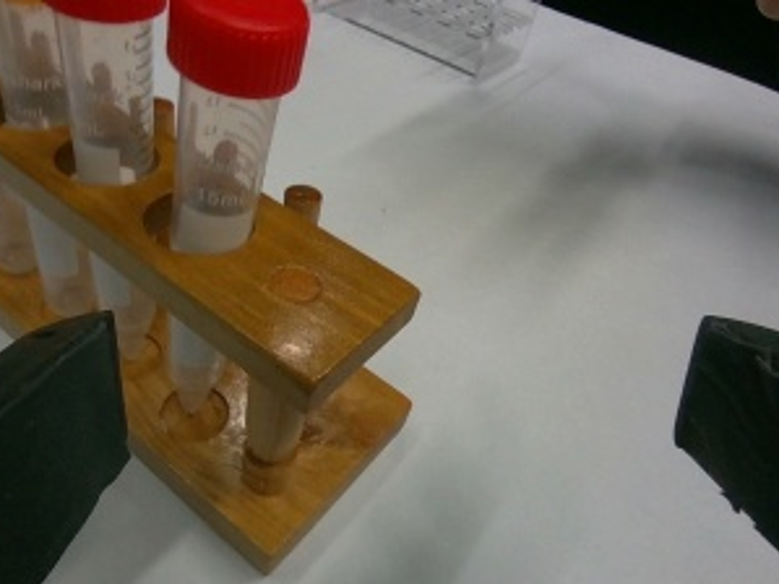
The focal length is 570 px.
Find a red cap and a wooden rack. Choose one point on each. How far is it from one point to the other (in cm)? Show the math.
Red cap: pixel (238, 40), depth: about 8.0 cm
Wooden rack: pixel (298, 306), depth: about 10.4 cm
Difference in the image plane: about 3.8 cm
Depth difference = 10.4 - 8.0 = 2.4 cm
Total distance = sqrt(difference in the image plane^2 + depth difference^2) = sqrt(3.8^2 + 2.4^2) = 4.5 cm
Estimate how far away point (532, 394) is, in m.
0.21
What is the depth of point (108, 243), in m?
0.11
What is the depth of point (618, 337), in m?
0.24
